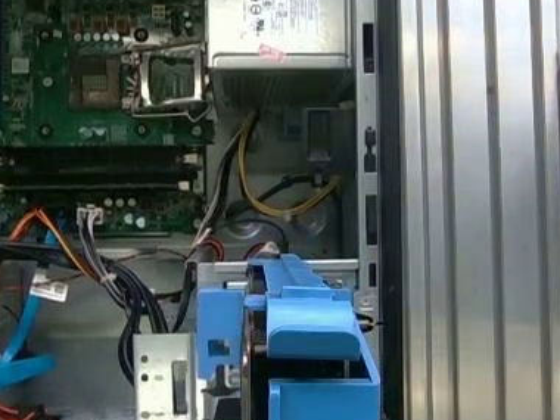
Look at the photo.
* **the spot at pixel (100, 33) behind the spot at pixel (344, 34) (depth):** 12 cm
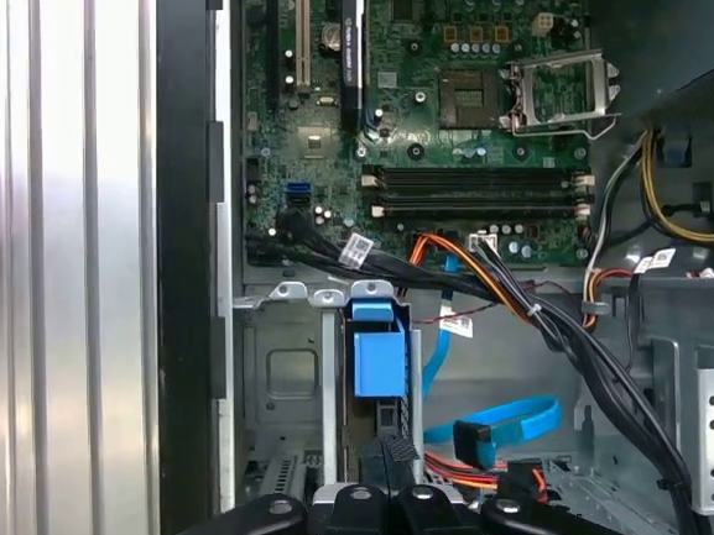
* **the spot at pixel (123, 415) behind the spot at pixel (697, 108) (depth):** 5 cm
